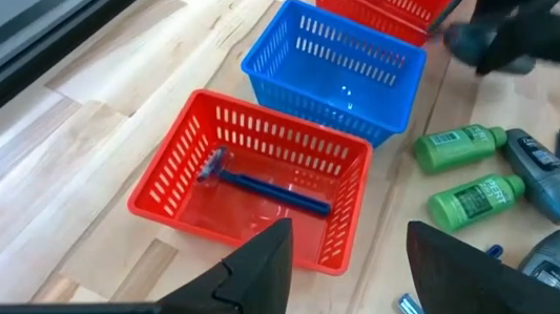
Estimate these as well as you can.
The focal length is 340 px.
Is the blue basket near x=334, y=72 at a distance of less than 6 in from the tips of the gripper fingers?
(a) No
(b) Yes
a

